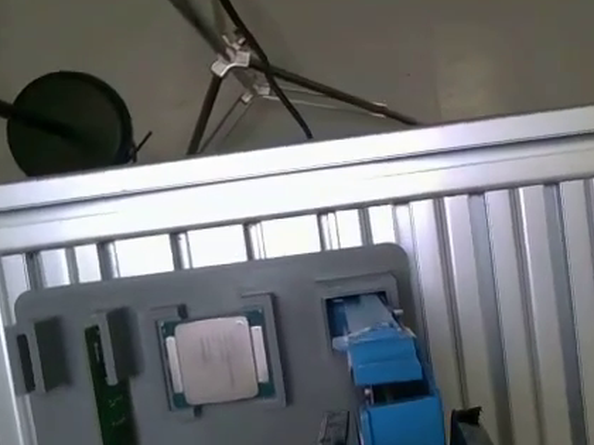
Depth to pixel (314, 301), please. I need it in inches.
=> 11.5 inches.
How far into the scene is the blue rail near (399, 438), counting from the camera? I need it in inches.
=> 5.3 inches.
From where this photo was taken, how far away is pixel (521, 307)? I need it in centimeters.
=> 28.9 centimeters.
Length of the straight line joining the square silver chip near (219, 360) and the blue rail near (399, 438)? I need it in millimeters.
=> 162 millimeters.
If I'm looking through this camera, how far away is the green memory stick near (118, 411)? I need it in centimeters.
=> 28.8 centimeters.
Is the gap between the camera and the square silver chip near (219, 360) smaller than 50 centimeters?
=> Yes.
